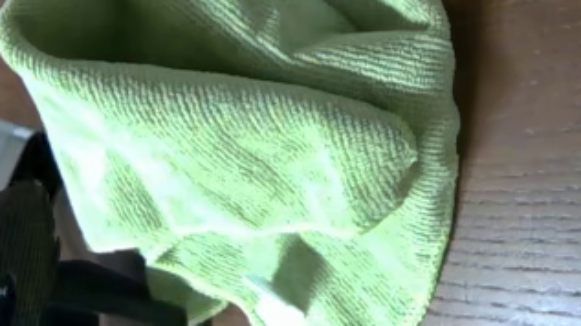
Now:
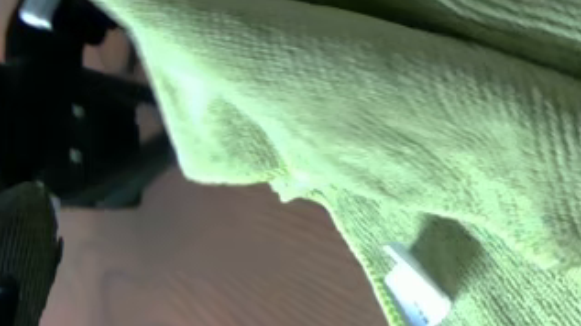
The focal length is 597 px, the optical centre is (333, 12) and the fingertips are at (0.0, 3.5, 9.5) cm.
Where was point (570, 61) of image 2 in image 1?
[352, 92]
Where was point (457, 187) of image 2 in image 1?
[293, 200]
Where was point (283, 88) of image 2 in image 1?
[166, 124]
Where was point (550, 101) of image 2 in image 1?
[338, 109]
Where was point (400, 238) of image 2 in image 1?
[262, 273]
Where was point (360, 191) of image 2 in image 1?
[226, 225]
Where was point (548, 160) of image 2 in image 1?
[340, 146]
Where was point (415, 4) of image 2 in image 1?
[256, 65]
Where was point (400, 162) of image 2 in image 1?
[252, 181]
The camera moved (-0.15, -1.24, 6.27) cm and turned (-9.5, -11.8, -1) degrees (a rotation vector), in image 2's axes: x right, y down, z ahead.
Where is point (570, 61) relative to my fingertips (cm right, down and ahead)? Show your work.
In image 1: (352, 92)
Lens distortion: small
Corrected for the turn = (352, 92) rotated by (9.5, 11.8, 1) degrees = (477, -6)
Shift in x = 477 - 570 = -93 px
Pixels from centre = 477 - 333 = 144 px
Depth = (focal length * move right - pixels from centre * move ahead) / shift = (597 * (-0.15) - 144 * 6.27) / (-93) = (-89.55 - 902.88) / (-93) = -992.43 / (-93) = 10.7 cm
Right of the camera = (x - centre x) * depth / focal length = (570 - 333) * 10.7 / 597 = 4.2 cm
Down from the camera = (y - centre y) * depth / focal length = (61 - 12) * 10.7 / 597 = 0.9 cm
Offset = (right, down, depth) - fingertips = (4.2, 0.9, 10.7) - (0.0, 3.5, 9.5) = (4.2, -2.6, 1.2) cm
Would closing now pinch that exact spot? no
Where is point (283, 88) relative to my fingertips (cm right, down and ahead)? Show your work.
In image 1: (166, 124)
Lens distortion: small
Corrected for the turn = (166, 124) rotated by (9.5, 11.8, 1) degrees = (294, 20)
Shift in y = 20 - 88 = -68 px
Pixels from centre = 20 - 12 = 8 px
Depth = (focal length * move down - pixels from centre * move ahead) / shift = (597 * (-1.24) - 8 * 6.27) / (-68) = (-740.28 - 50.16) / (-68) = -790.44 / (-68) = 11.6 cm
Right of the camera = (x - centre x) * depth / focal length = (283 - 333) * 11.6 / 597 = -1.0 cm
Down from the camera = (y - centre y) * depth / focal length = (88 - 12) * 11.6 / 597 = 1.5 cm
Offset = (right, down, depth) - fingertips = (-1.0, 1.5, 11.6) - (0.0, 3.5, 9.5) = (-1.0, -2.0, 2.1) cm
Would closing now pinch that exact spot? no
